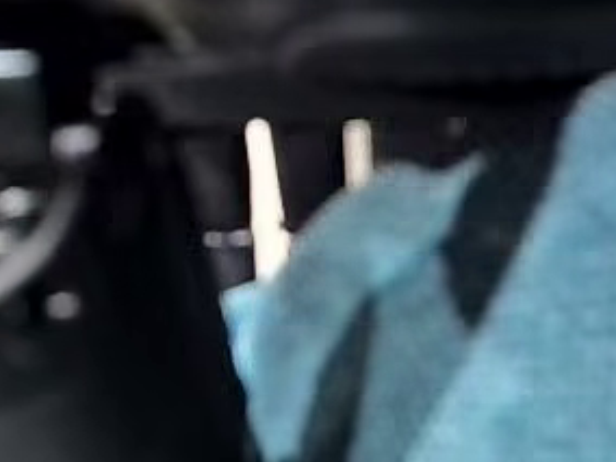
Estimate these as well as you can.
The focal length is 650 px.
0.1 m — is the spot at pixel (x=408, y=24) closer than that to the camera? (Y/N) Y
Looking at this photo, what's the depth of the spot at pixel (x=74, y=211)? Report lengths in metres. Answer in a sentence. The distance between the lens and the spot at pixel (x=74, y=211) is 0.069 m.
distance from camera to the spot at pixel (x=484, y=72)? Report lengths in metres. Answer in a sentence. The camera sees the spot at pixel (x=484, y=72) at a depth of 0.065 m.
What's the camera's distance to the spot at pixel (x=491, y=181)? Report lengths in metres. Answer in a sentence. Measured from the camera, the spot at pixel (x=491, y=181) is 0.081 m away.
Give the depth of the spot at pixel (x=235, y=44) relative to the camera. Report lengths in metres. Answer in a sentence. The estimated depth of the spot at pixel (x=235, y=44) from the camera is 0.067 m.
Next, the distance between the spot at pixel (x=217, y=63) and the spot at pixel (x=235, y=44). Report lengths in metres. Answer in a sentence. The spot at pixel (x=217, y=63) and the spot at pixel (x=235, y=44) sit about 0.005 m from each other.
